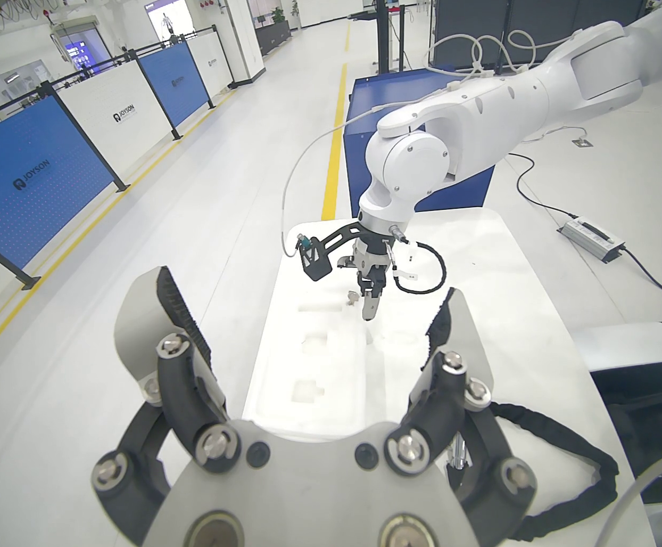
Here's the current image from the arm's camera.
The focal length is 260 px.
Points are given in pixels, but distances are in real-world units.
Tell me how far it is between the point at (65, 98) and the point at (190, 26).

3.937 metres

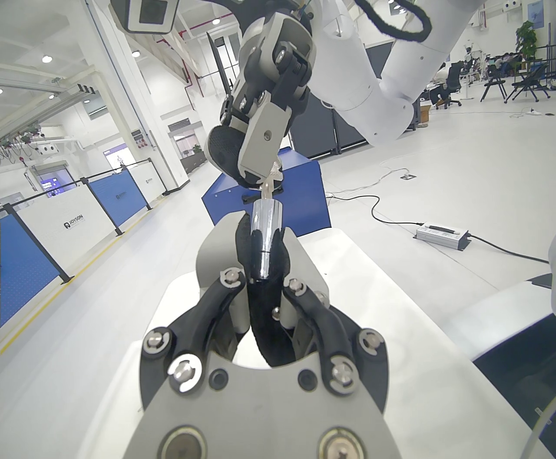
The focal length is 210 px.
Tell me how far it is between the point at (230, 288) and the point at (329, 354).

0.044 metres

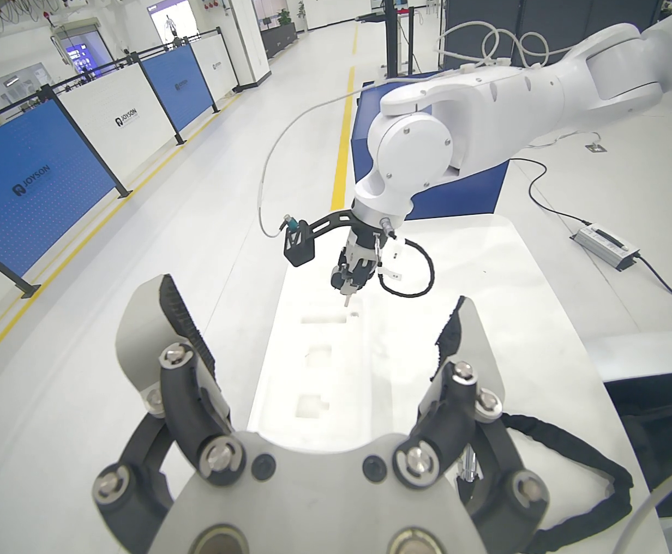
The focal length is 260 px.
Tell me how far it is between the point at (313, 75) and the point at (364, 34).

2.715 metres

